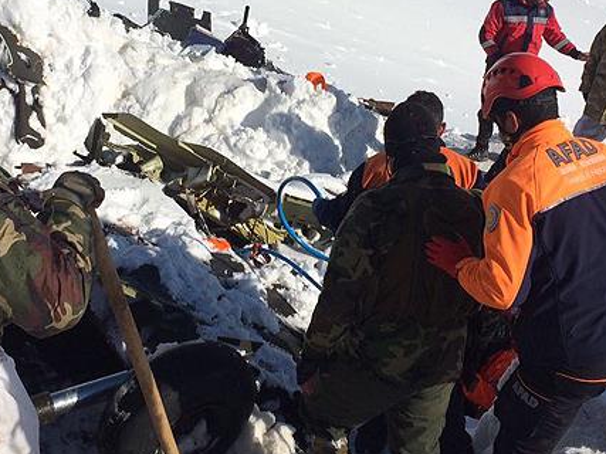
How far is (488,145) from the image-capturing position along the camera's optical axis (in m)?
9.67

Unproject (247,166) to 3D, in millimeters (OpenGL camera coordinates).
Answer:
(-584, 637, -8238)

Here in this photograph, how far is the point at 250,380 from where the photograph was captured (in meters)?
4.11

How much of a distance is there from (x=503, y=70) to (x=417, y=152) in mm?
480

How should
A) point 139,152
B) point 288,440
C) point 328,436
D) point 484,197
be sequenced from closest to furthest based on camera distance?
1. point 484,197
2. point 328,436
3. point 288,440
4. point 139,152

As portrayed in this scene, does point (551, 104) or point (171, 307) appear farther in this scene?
point (171, 307)

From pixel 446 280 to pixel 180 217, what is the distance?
3.59 m

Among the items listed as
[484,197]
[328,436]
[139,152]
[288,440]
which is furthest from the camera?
[139,152]

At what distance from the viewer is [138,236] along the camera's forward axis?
19.5 feet

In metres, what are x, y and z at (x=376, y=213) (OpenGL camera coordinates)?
(0.29, 0.05, -3.14)

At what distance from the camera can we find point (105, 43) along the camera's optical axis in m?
8.32

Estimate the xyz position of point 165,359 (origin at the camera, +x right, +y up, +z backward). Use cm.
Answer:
(-69, -66, -392)

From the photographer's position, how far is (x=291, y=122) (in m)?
8.66

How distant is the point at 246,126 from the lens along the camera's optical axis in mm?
8528

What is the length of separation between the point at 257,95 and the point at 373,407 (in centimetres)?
571

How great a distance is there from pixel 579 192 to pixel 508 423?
1061mm

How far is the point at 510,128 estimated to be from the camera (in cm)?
317

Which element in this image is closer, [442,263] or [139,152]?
[442,263]

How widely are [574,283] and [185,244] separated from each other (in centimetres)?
355

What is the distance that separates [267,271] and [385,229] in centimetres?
312

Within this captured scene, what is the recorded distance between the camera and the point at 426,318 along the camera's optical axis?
328 centimetres

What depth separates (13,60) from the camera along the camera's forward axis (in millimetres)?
7536

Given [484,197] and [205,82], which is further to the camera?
[205,82]
